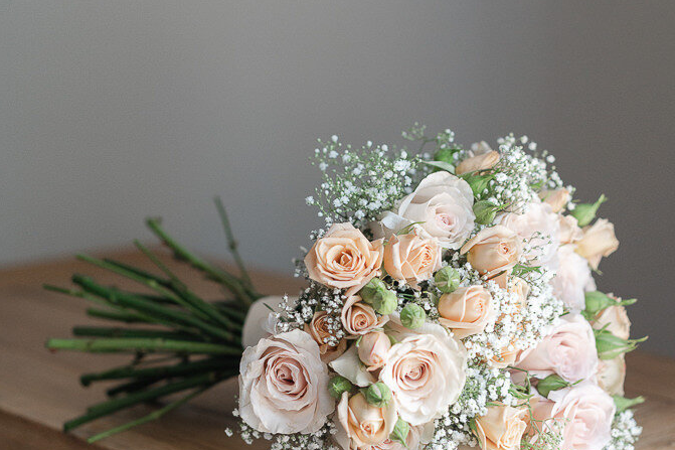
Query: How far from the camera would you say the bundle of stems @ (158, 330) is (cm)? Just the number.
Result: 114.0
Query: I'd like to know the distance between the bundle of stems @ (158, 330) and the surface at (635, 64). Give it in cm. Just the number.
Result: 42.8
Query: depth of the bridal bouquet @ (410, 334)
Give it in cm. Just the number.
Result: 86.9
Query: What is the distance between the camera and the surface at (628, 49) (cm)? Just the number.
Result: 133.9
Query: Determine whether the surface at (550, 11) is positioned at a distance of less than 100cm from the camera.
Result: No.
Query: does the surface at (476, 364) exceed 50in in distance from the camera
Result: No.
